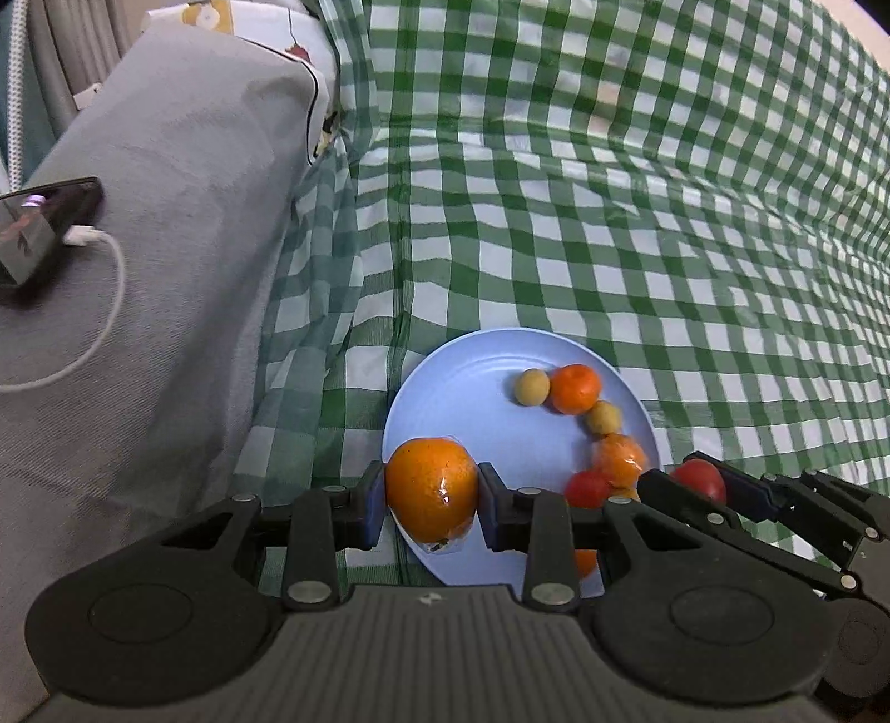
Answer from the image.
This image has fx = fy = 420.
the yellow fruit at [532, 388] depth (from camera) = 28.5 cm
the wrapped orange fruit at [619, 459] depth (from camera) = 25.4 cm
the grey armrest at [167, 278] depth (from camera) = 18.4 cm
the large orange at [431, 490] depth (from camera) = 12.8 cm
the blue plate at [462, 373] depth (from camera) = 29.4 cm
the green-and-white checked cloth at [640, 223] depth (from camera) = 41.6 cm
